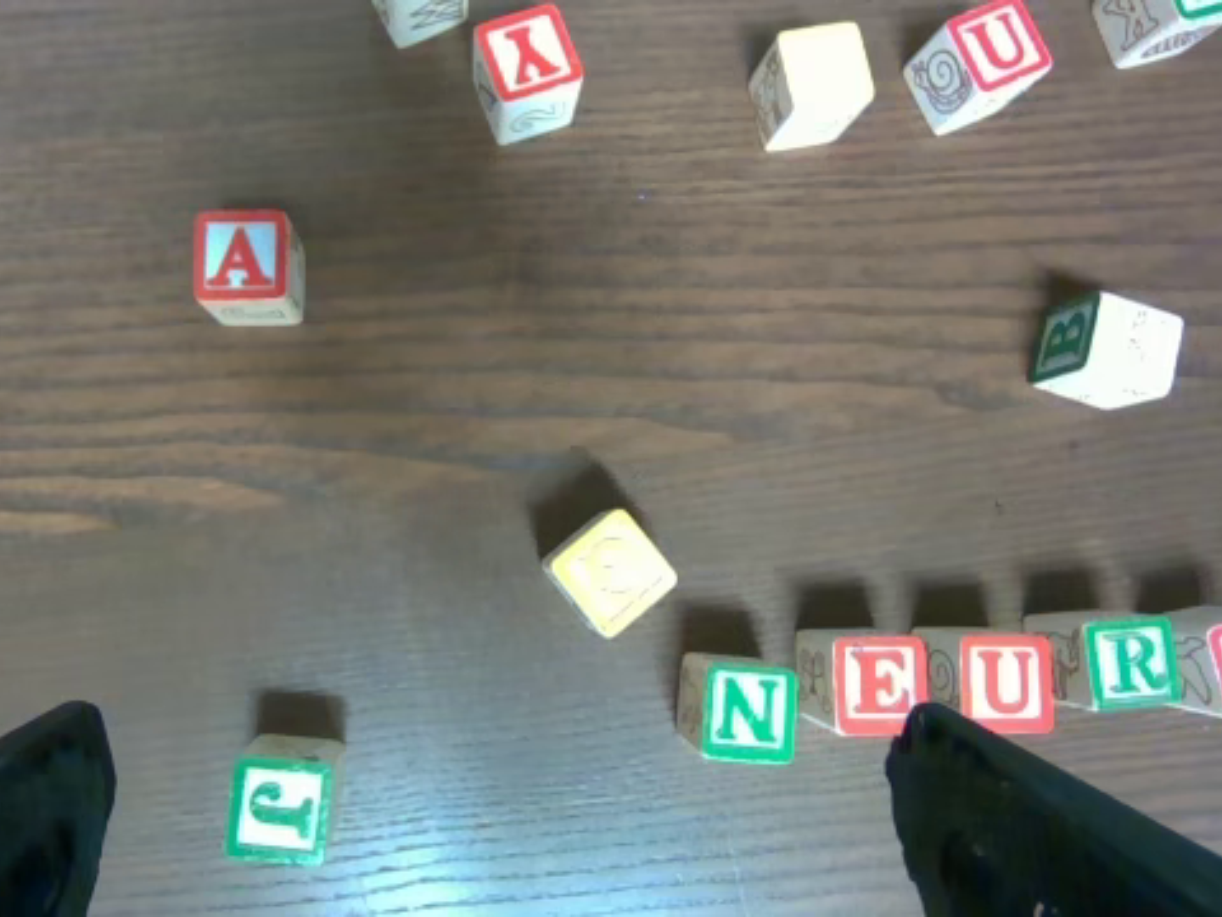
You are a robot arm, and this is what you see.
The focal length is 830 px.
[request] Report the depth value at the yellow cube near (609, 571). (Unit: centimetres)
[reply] 26.0cm or so.
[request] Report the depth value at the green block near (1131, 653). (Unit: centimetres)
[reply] 25.9cm or so.
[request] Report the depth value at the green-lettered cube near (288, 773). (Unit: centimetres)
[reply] 24.9cm or so.
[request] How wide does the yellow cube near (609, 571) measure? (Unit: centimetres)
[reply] I'd say 3.1cm.
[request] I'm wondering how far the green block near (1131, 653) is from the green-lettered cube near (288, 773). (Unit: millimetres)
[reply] About 266mm, straight-line.
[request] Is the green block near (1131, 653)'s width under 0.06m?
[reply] yes
